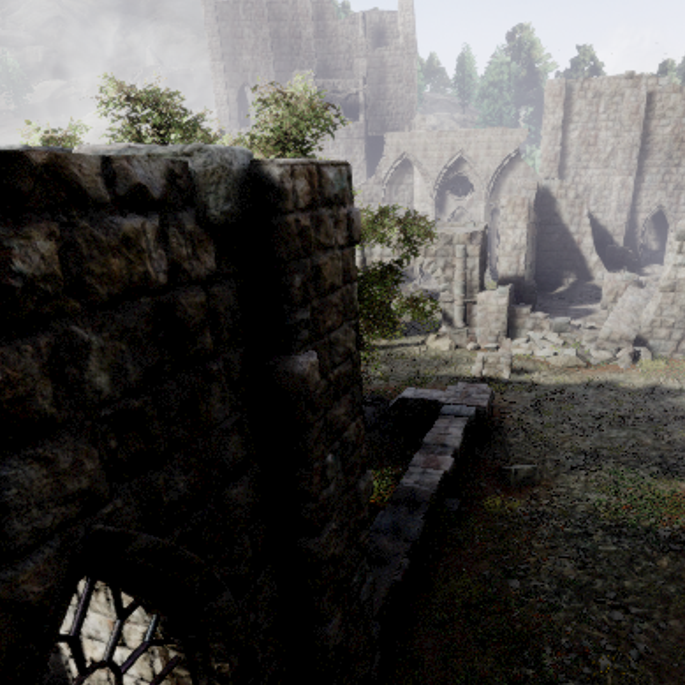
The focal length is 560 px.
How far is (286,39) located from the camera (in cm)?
6017

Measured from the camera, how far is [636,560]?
9.42 m

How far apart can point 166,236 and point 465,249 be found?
21.5m

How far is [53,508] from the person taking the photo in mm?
2749

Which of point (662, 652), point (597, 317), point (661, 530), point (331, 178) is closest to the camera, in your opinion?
point (331, 178)

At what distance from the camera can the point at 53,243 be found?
2.79 meters

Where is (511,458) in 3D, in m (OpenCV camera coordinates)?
(4.34, 2.98, 13.83)

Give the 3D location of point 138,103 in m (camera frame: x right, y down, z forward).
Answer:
(-3.83, -4.51, 11.85)

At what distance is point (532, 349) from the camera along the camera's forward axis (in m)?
22.7

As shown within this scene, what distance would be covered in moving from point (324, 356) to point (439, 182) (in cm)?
4026

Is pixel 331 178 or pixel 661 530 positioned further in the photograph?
pixel 661 530

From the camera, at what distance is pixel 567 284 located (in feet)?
103

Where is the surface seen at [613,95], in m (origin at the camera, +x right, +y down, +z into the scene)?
(17.70, -15.87, 37.03)

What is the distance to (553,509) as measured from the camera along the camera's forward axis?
11271mm

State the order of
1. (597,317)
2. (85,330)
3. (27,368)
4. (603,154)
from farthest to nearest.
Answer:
(603,154) > (597,317) > (85,330) > (27,368)

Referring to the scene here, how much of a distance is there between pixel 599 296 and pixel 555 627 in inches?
988

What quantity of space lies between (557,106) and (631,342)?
23317mm

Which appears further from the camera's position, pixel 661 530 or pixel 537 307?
pixel 537 307

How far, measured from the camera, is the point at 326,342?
4825 millimetres

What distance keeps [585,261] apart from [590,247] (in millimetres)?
795

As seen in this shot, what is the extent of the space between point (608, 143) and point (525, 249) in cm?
1657

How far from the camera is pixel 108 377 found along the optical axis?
121 inches

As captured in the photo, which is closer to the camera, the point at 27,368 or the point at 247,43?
the point at 27,368
